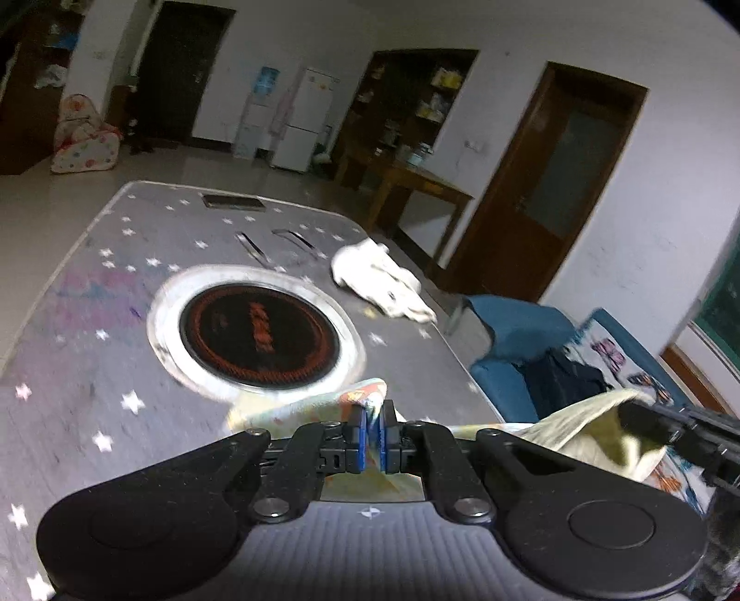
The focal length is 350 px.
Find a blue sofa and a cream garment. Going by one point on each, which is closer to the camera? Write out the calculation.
Blue sofa: at (522, 341), depth ≈ 130.3 cm
Cream garment: at (384, 283), depth ≈ 66.7 cm
Compare the depths: 66.7 < 130.3
Closer to the camera: cream garment
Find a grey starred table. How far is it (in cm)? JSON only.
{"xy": [83, 333], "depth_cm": 31.6}
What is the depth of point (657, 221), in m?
1.280
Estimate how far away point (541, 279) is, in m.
2.139
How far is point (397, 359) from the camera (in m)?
0.542
